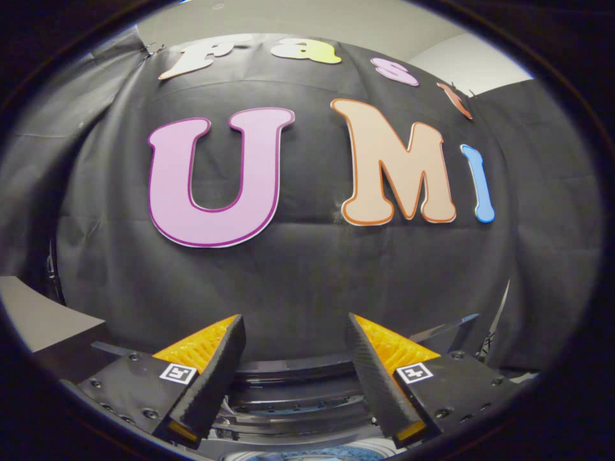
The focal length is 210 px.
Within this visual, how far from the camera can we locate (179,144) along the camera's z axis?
32.7cm

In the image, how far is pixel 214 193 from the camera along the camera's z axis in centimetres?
33.7

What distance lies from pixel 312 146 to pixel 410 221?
258 millimetres

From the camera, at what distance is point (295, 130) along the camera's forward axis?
36.4 centimetres

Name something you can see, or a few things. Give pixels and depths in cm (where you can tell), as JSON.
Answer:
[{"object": "washing machine", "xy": [296, 401]}, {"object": "black cloth wall", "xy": [296, 276], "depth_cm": 34.9}]

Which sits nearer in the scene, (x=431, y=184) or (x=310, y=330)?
(x=310, y=330)

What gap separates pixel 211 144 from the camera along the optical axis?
0.339 m

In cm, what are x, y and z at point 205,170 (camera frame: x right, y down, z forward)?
(-18.4, -12.7, 33.6)

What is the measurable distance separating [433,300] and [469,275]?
0.155 m

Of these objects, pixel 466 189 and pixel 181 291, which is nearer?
pixel 181 291

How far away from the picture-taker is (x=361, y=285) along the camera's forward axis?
0.368 meters

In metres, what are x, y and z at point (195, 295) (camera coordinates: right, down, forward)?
(-0.200, 0.132, 0.320)

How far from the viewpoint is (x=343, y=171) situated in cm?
37.5

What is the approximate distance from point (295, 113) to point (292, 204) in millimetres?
225

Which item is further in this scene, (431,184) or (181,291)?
(431,184)

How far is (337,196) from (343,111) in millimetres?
225

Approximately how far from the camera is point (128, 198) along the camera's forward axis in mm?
308

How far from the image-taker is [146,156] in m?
0.317
